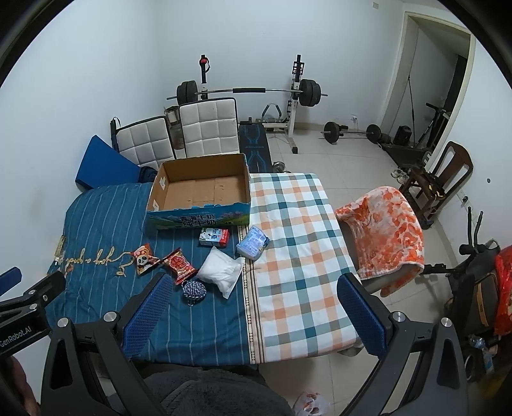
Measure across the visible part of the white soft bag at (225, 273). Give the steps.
Real span ≈ 10.6 cm
Opposite edges: (204, 261), (237, 280)
Apparent span = √((237 - 204)² + (280 - 261)²) = 38 px
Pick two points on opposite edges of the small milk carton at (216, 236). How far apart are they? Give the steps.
Real span ≈ 9.5 cm
Opposite edges: (199, 235), (229, 238)
Apparent span = √((229 - 199)² + (238 - 235)²) = 30 px
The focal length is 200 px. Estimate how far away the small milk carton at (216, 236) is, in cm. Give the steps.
Depth = focal length · real span / apparent span = 200 · 9.5 / 30 = 63.3 cm
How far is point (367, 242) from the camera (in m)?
0.75
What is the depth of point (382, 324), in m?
0.07
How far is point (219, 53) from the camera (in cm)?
154.4
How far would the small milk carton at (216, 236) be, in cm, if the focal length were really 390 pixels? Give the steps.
Depth = focal length · real span / apparent span = 390 · 9.5 / 30 = 123.5 cm
